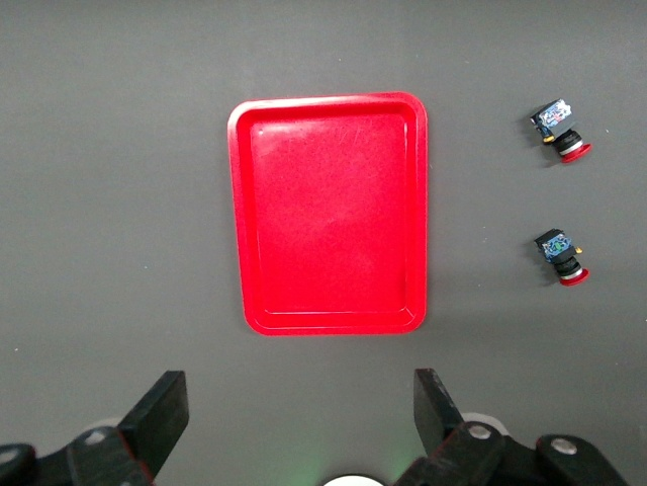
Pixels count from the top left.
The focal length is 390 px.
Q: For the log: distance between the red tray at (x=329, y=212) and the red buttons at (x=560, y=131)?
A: about 0.321 meters
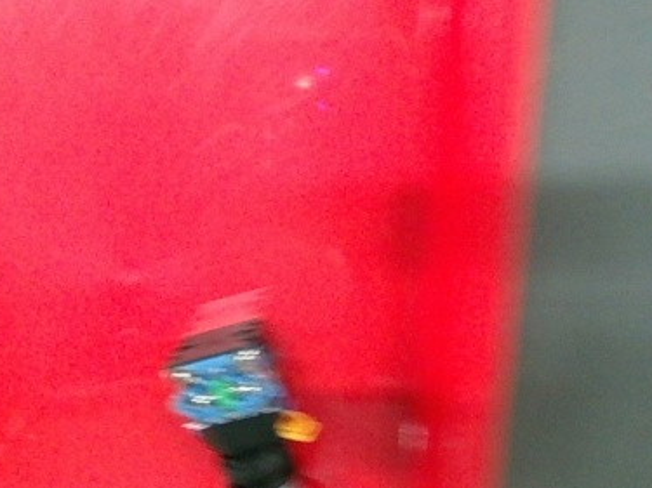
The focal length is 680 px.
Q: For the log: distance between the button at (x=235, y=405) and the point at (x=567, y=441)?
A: about 0.129 meters
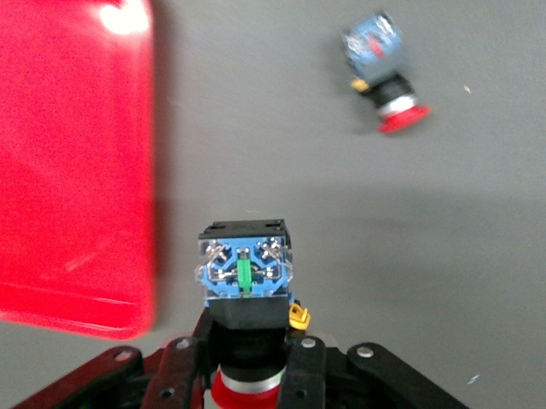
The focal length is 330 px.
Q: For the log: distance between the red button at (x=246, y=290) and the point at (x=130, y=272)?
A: about 0.253 meters
